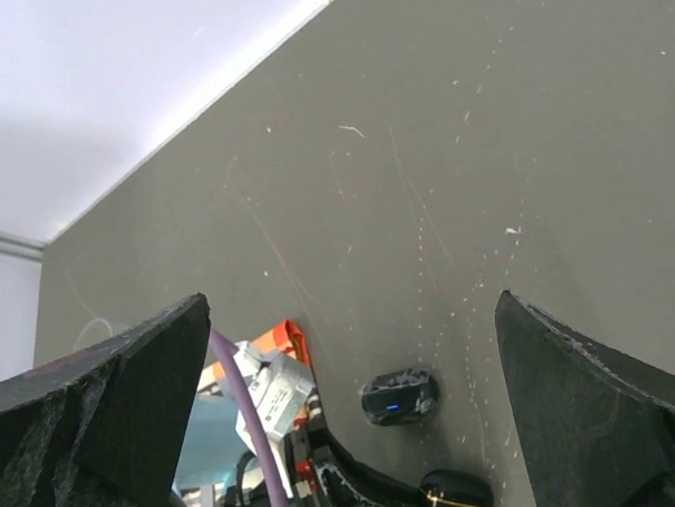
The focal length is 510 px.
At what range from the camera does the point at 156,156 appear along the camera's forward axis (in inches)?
31.01

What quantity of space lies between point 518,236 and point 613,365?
0.31 metres

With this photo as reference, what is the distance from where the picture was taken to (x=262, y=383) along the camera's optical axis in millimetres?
305

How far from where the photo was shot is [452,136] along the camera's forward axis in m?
0.46

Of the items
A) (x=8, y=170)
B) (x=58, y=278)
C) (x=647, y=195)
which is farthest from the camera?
(x=58, y=278)

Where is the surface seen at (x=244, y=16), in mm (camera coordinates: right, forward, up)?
(-121, 655, 308)

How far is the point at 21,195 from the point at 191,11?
17.99 inches

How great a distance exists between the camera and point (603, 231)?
0.35m

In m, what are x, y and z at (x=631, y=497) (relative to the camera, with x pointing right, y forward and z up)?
(0.044, 0.075, -0.037)

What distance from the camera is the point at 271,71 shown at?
66.1cm

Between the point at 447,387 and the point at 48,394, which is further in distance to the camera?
the point at 447,387

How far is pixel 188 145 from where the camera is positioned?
0.74 m

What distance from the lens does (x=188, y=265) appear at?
65.4 centimetres

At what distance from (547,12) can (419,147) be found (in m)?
0.16

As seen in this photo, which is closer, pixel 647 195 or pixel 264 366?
pixel 264 366

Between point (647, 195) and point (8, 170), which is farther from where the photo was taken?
point (8, 170)

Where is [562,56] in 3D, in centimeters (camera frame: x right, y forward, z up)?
(18.8, 40.7, 16.5)

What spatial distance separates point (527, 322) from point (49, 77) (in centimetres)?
74.7

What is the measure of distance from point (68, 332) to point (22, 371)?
0.14 metres

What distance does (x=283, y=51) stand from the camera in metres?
0.66

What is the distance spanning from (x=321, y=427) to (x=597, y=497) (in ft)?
0.92

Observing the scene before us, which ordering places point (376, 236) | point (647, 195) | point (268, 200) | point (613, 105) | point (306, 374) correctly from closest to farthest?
1. point (306, 374)
2. point (647, 195)
3. point (613, 105)
4. point (376, 236)
5. point (268, 200)

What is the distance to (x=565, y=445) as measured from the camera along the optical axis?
0.325 feet
